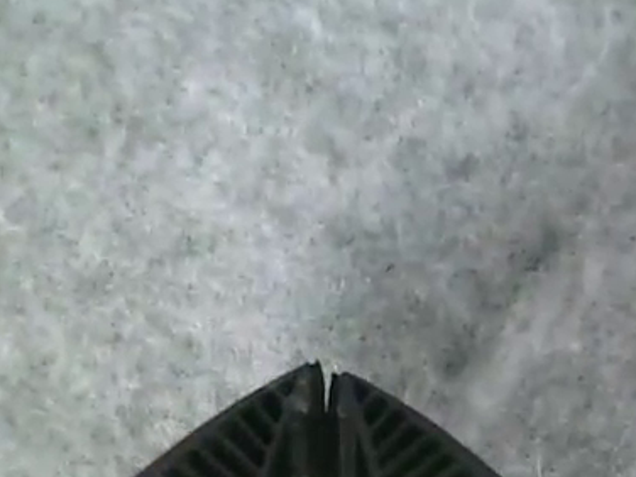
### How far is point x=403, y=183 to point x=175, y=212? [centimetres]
roughly 4.2 centimetres

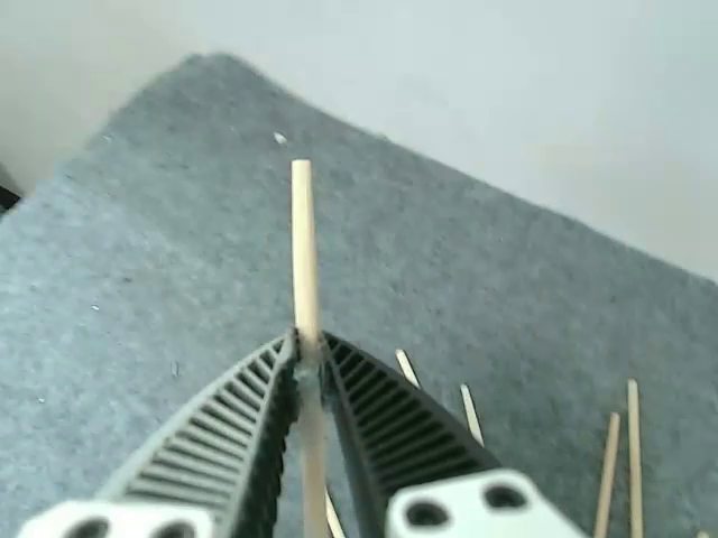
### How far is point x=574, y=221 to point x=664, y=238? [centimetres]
roughly 6.5 centimetres

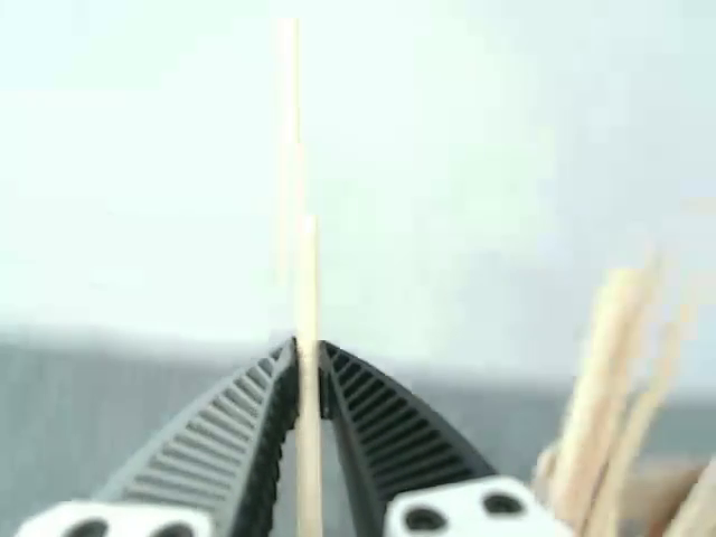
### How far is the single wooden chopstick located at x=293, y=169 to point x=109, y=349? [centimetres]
roughly 20.4 centimetres

